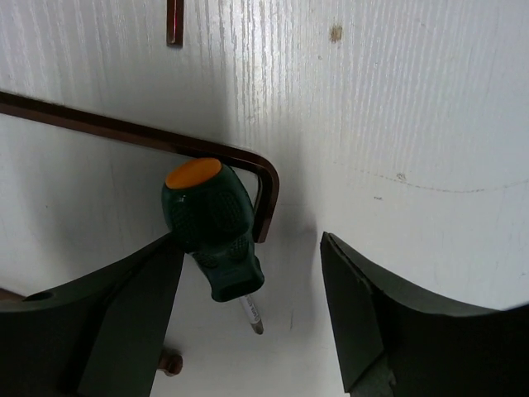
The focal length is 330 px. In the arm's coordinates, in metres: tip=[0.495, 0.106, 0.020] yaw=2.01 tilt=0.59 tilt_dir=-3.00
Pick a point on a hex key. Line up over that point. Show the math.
Hex key: at (21, 107)
Going straight down, the gripper lands at: (251, 239)
Gap right in the picture ≈ -0.086 m
Gap up in the picture ≈ 0.059 m
Picture right, in the arm's axes = (cos(yaw), sin(yaw)) = (cos(2.01), sin(2.01)) = (-0.425, 0.905)
Picture up, in the arm's axes = (-sin(yaw), cos(yaw)) = (-0.905, -0.425)
Move = gap right · picture right + gap up · picture up = -0.086 · (-0.425, 0.905) + 0.059 · (-0.905, -0.425) = (-0.017, -0.103) m
Target = tip + move = (0.495, 0.106) + (-0.017, -0.103) = (0.478, 0.003) m
Distance to move = √((-0.017)² + (-0.103)²) = 0.104 m
Lined up before moving (within 0.02 m)? 0.104 ≥ 0.02, so no
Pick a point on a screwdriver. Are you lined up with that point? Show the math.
Screwdriver: at (207, 203)
Going straight down, the gripper lands at: (251, 239)
Gap right in the picture ≈ -0.019 m
Gap up in the picture ≈ 0.026 m
Picture right, in the arm's axes = (cos(yaw), sin(yaw)) = (cos(2.01), sin(2.01)) = (-0.425, 0.905)
Picture up, in the arm's axes = (-sin(yaw), cos(yaw)) = (-0.905, -0.425)
Move = gap right · picture right + gap up · picture up = -0.019 · (-0.425, 0.905) + 0.026 · (-0.905, -0.425) = (-0.015, -0.028) m
Target = tip + move = (0.495, 0.106) + (-0.015, -0.028) = (0.480, 0.078) m
Distance to move = √((-0.015)² + (-0.028)²) = 0.032 m
Lined up (within 0.02 m)? 0.032 ≥ 0.02, so no
